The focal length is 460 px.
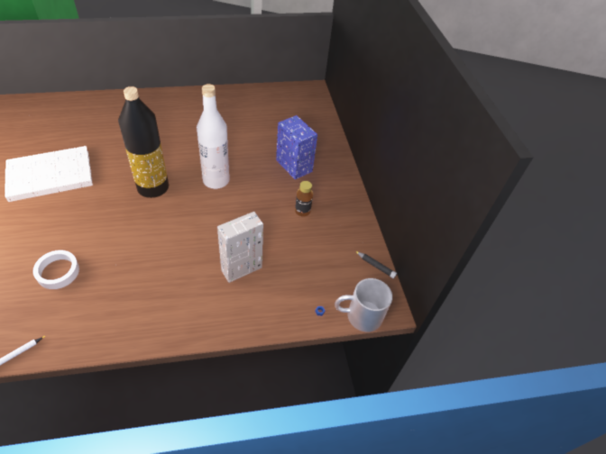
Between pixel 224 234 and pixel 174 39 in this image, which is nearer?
pixel 224 234

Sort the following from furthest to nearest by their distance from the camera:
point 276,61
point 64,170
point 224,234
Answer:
1. point 276,61
2. point 64,170
3. point 224,234

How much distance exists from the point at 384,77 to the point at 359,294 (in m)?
0.52

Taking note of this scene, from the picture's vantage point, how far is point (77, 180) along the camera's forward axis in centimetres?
123.7

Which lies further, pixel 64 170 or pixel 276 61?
pixel 276 61

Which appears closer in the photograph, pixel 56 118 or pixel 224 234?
pixel 224 234

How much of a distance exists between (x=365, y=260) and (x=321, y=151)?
42.3 cm

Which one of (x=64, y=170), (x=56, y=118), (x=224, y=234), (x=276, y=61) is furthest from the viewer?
(x=276, y=61)

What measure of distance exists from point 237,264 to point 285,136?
1.358ft

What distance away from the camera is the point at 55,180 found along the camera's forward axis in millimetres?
1230

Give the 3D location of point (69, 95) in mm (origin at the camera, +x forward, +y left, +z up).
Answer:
(1508, 779, 442)

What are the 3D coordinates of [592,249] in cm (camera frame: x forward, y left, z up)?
(216.7, -131.3, -10.5)

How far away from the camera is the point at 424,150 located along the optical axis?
94.8cm

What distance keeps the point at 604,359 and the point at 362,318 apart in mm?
1335

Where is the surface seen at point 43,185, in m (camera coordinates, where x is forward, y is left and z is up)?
(1.216, 0.700, 0.113)

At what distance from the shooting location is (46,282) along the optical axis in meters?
1.02

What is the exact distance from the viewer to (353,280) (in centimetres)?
113.0

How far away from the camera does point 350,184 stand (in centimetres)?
134.4

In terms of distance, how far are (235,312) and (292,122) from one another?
550mm

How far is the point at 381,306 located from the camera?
1.06 m

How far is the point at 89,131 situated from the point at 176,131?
10.43 inches

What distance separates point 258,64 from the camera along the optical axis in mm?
1580

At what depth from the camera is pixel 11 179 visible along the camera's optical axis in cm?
121.9
